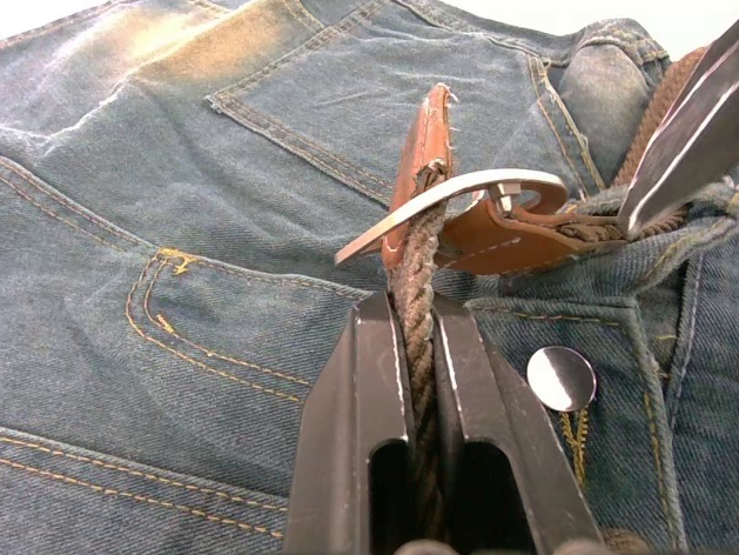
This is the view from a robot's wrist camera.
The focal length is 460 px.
1. Estimate depth: the spot at pixel [451, 74].
a. 25 cm
b. 42 cm
a
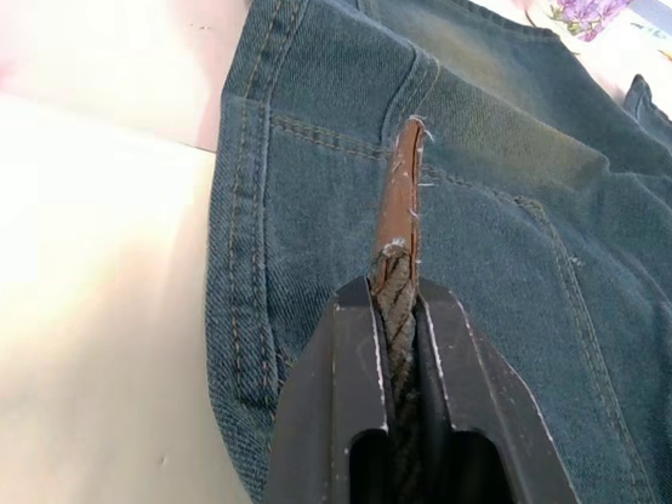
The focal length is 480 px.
2. Estimate depth: the spot at pixel [258, 87].
a. 13 cm
b. 19 cm
c. 44 cm
d. 29 cm
b
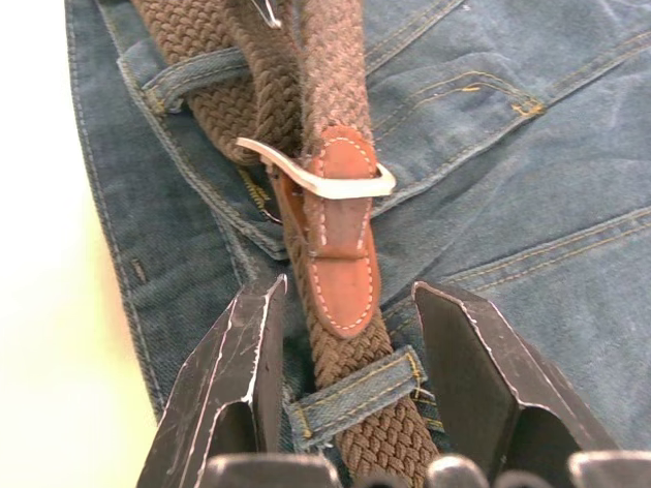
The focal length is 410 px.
3. Estimate depth: the spot at pixel [278, 389].
a. 16 cm
b. 8 cm
b
